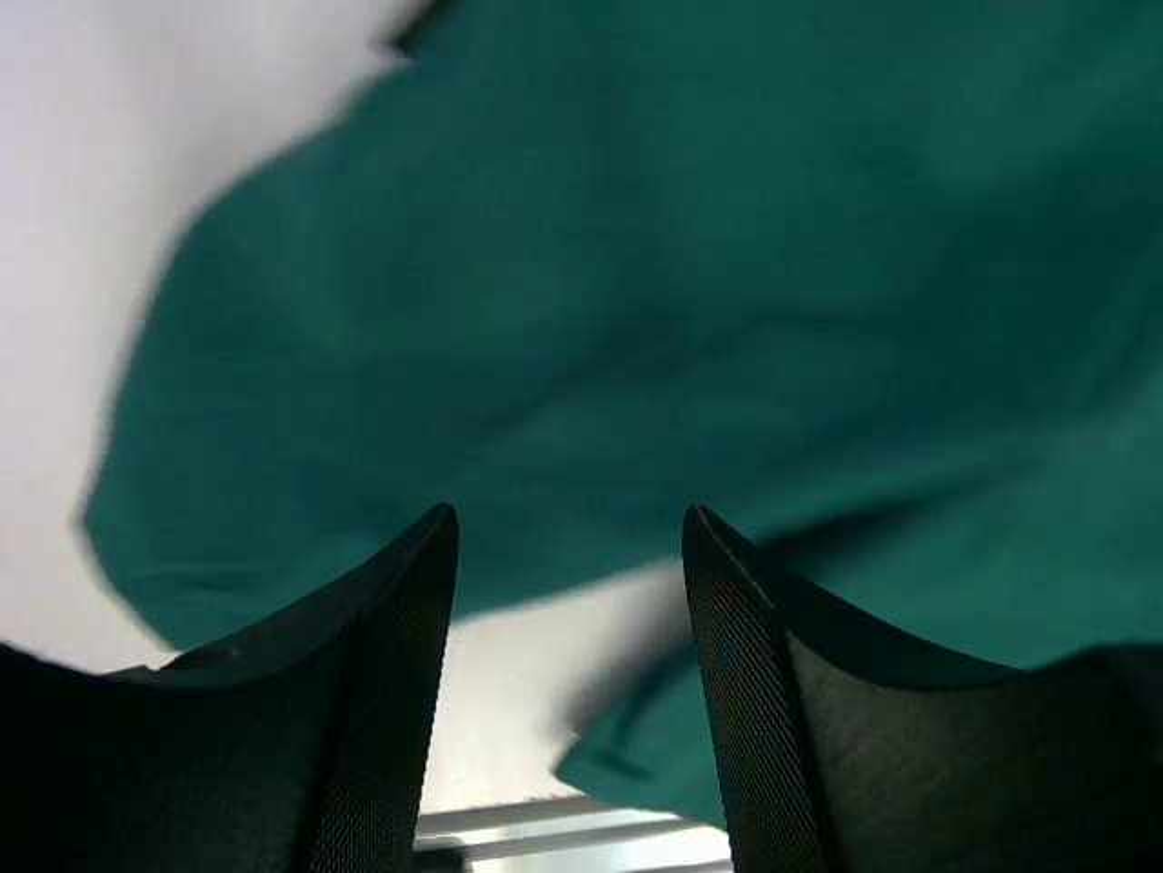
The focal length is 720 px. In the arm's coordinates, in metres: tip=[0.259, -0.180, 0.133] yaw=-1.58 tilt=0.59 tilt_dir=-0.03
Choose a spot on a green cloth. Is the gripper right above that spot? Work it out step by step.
Green cloth: pixel (785, 264)
Where the gripper would land: (566, 416)
Gap right in the picture ≈ 0.070 m
Gap up in the picture ≈ 0.049 m
Picture right, in the arm's axes = (cos(yaw), sin(yaw)) = (cos(-1.58), sin(-1.58)) = (-0.009, -1.000)
Picture up, in the arm's axes = (-sin(yaw), cos(yaw)) = (1.000, -0.009)
Move = gap right · picture right + gap up · picture up = 0.070 · (-0.009, -1.000) + 0.049 · (1.000, -0.009) = (0.048, -0.070) m
Target = tip + move = (0.259, -0.180) + (0.048, -0.070) = (0.307, -0.250) m
Distance to move = √(0.048² + (-0.070)²) = 0.085 m
Lined up (within 0.02 m)? 0.085 ≥ 0.02, so no
